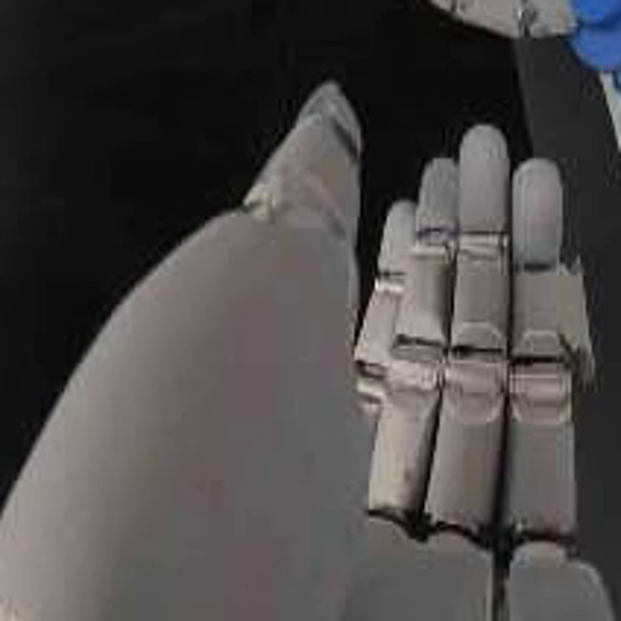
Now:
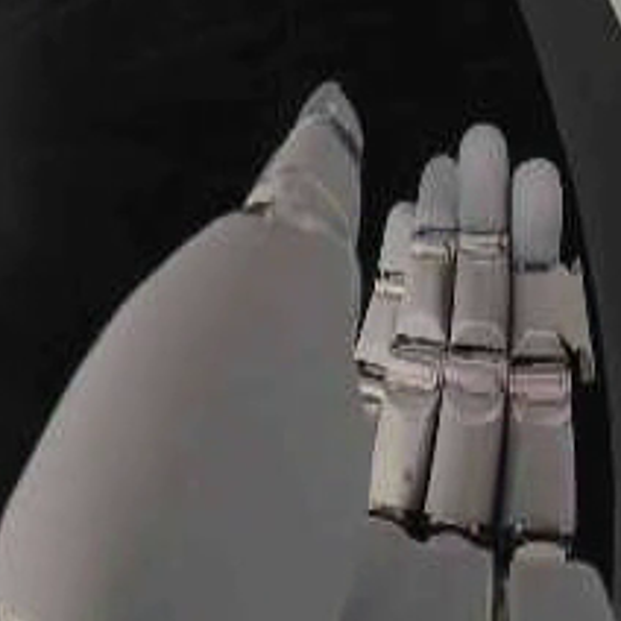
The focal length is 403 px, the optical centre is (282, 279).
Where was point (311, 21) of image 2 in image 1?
out of view
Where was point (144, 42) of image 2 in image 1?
[143, 7]
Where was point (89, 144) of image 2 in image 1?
[84, 104]
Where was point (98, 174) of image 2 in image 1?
[91, 133]
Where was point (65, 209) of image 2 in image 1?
[58, 166]
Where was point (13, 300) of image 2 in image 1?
[4, 253]
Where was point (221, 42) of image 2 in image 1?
[217, 11]
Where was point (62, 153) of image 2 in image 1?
[57, 112]
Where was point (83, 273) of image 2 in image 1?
[73, 229]
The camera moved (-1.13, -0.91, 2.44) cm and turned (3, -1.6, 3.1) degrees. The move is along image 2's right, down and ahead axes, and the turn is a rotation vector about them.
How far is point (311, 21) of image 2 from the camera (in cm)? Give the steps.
In image 1: out of view, so can't triangulate
Depth ~ 70.1 cm
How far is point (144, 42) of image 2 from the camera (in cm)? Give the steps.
In image 1: (143, 7)
Lens distortion: too large to triangulate
Depth ~ 85.3 cm
